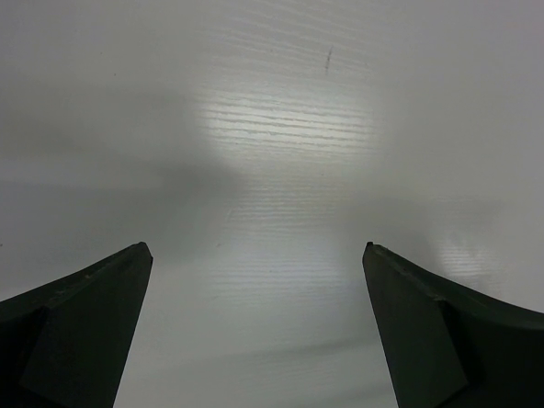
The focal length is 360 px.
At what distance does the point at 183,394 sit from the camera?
0.834 feet

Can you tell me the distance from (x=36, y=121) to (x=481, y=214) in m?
0.327

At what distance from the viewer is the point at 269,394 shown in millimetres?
282

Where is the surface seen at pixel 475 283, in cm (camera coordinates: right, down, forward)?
(18.9, 7.4, 33.1)

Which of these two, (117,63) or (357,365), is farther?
(357,365)

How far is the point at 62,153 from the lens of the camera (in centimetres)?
18.5

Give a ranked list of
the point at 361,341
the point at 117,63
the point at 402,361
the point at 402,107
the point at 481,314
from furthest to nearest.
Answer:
the point at 361,341 → the point at 402,107 → the point at 117,63 → the point at 402,361 → the point at 481,314

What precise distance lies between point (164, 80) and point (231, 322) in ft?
0.532

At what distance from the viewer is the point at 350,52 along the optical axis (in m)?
0.223

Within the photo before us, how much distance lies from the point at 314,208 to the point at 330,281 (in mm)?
62

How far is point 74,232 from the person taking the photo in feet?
0.649

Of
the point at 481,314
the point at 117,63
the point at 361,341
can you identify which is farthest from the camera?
the point at 361,341

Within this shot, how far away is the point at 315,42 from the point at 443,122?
0.384 feet

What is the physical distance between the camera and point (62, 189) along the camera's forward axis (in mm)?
189

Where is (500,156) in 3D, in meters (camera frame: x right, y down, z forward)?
(0.188, -0.039, 0.294)

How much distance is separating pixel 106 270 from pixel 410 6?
0.233 meters

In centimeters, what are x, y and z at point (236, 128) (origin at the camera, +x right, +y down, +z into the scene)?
(-2.1, -4.5, 21.2)

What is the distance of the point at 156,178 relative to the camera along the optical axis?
0.205 m

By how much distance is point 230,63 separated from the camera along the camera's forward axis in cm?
20.0

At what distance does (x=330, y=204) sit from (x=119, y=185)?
0.135m

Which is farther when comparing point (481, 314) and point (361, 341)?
point (361, 341)

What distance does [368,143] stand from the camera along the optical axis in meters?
0.246

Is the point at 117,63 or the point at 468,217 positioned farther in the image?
the point at 468,217
